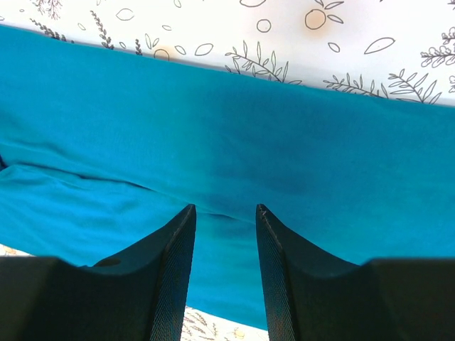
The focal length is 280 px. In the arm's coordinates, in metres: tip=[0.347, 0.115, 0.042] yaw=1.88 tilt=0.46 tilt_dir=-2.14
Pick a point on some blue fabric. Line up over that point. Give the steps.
Blue fabric: at (354, 170)
Spot straight below the gripper: (238, 185)
Error right in the picture ≈ 0.062 m
Error up in the picture ≈ 0.021 m
Picture right, in the arm's axes = (cos(yaw), sin(yaw)) = (cos(1.88), sin(1.88)) = (-0.304, 0.953)
Picture up, in the arm's axes = (-sin(yaw), cos(yaw)) = (-0.953, -0.304)
Move = error right × picture right + error up × picture up = 0.062 × (-0.304, 0.953) + 0.021 × (-0.953, -0.304) = (-0.039, 0.053) m
Target = tip + move = (0.347, 0.115) + (-0.039, 0.053) = (0.308, 0.168) m
Distance to move = √((-0.039)² + 0.053²) = 0.066 m
Lined up before the move (within 0.02 m)? 0.066 ≥ 0.02, so no
